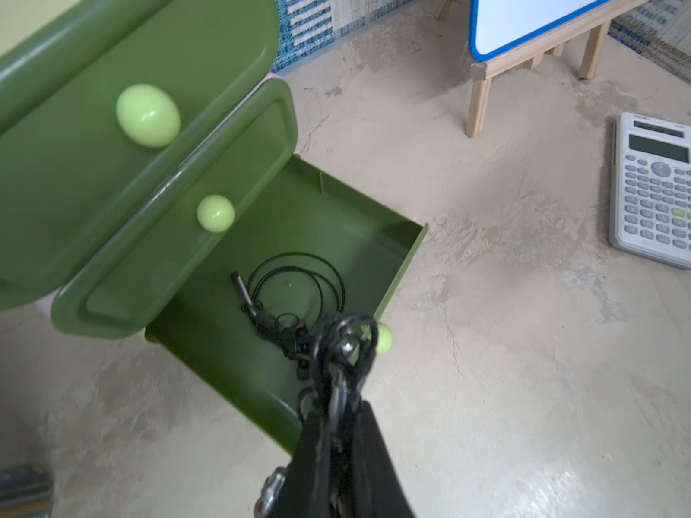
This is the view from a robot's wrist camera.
Query: Based on this photo, what's the distance between the spot at x=205, y=317 and the spot at x=104, y=37? [mm] Answer in JSON.
Result: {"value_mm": 226}
Query: Based on this photo, what's the distance between the spot at x=482, y=96 and the spot at x=651, y=231? [mm] Answer in JSON.
Result: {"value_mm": 208}
Query: Based on this photo, what's the distance between the spot at x=19, y=386 and the spot at x=167, y=251? [mm] Answer in JSON.
Result: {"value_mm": 243}
Query: Assess if the spot at x=482, y=96 is at a larger distance from the camera than the spot at x=167, y=251. Answer in JSON.
Result: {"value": true}
Query: Depth estimate for the spot at x=104, y=37, please. [mm] Answer in JSON.
Result: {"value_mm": 94}
Query: Please tell me the depth of the spot at x=598, y=87 as seen from the camera. [mm] Answer in JSON.
Result: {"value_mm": 371}
Query: Range to the spot at x=205, y=317? [mm] Answer in JSON.
Result: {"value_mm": 277}
Query: The spot at x=19, y=386 is how far from the camera? [mm] Answer in JSON.
Result: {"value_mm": 266}
